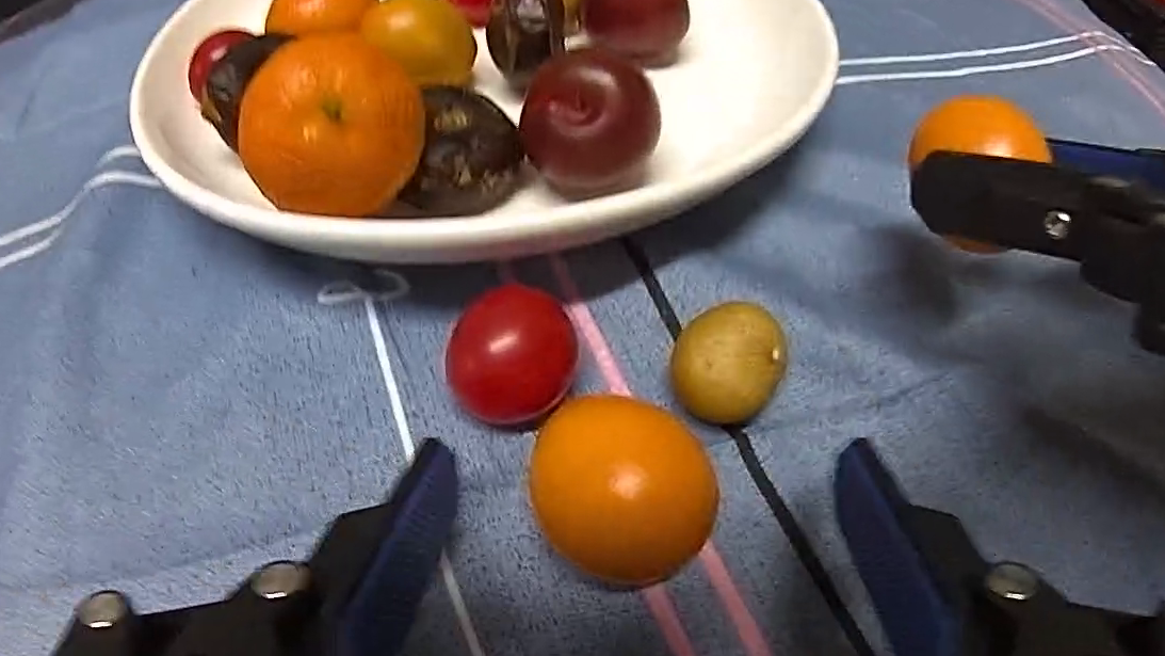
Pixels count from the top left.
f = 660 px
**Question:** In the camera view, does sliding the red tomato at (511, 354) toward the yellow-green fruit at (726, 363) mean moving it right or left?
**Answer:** Right

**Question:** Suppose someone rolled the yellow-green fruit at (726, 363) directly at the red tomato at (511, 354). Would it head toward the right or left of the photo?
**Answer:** Left

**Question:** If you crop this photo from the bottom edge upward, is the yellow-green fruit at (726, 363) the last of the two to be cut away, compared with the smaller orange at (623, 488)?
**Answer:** Yes

